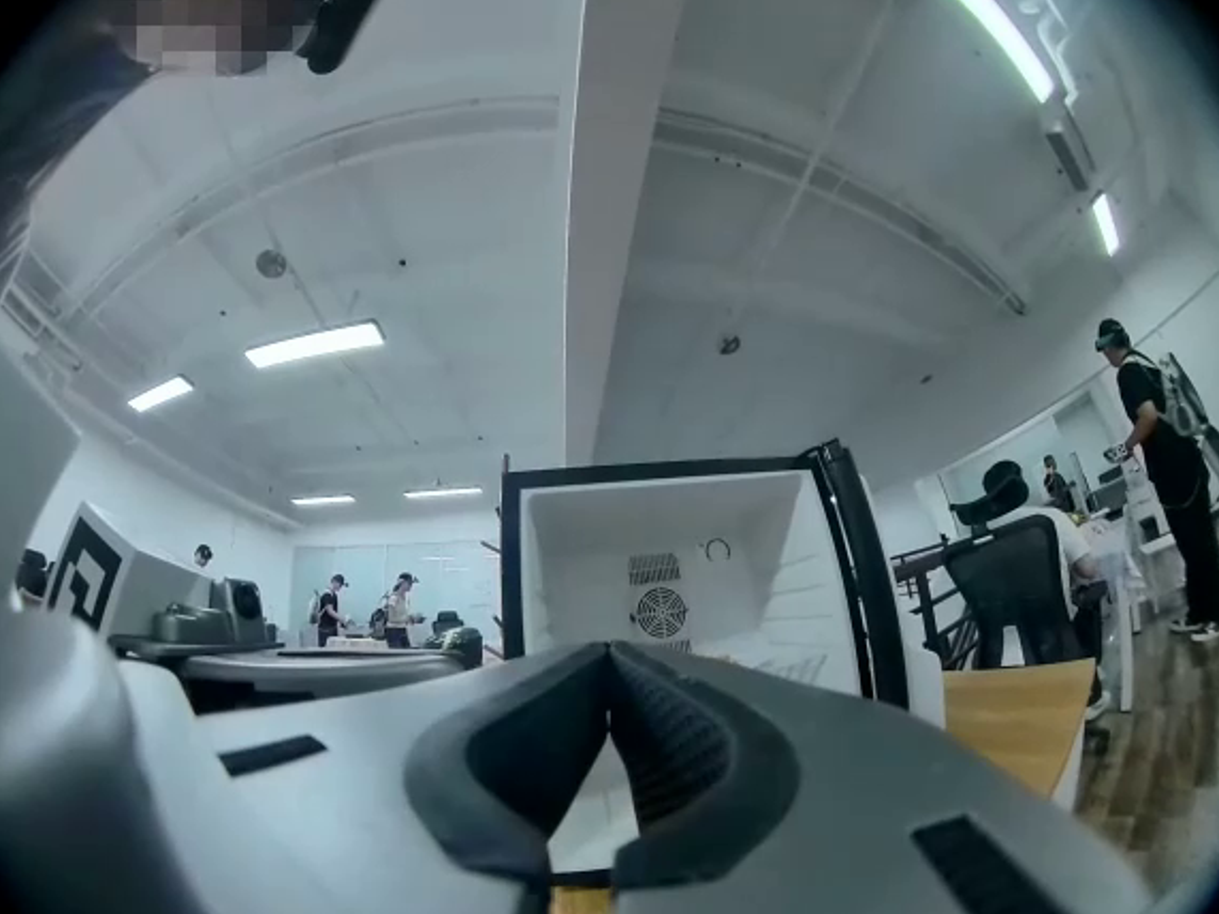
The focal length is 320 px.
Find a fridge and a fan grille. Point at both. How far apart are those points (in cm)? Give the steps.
Fridge: at (566, 586), depth ≈ 50.9 cm
Fan grille: at (662, 613), depth ≈ 49.6 cm
Offset in the image plane ≈ 16.1 cm
Depth offset = 50.9 - 49.6 = 1.3 cm
Straight-line distance = sqrt(offset in the image plane^2 + depth offset^2) = sqrt(16.1^2 + 1.3^2) = 16.2 cm
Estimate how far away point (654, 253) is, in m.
1.99
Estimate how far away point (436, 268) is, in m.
2.00
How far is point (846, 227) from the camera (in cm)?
166.9
